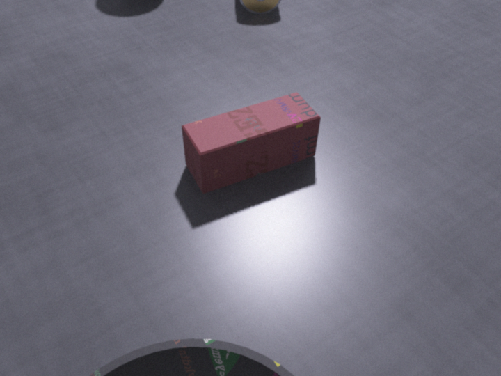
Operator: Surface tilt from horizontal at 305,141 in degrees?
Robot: 90 degrees
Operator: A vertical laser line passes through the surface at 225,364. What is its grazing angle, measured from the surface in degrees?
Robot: 28 degrees
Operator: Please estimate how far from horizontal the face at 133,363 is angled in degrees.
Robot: 75 degrees
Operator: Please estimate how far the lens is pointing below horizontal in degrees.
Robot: 46 degrees
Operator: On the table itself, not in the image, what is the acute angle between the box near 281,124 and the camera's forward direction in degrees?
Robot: 63 degrees
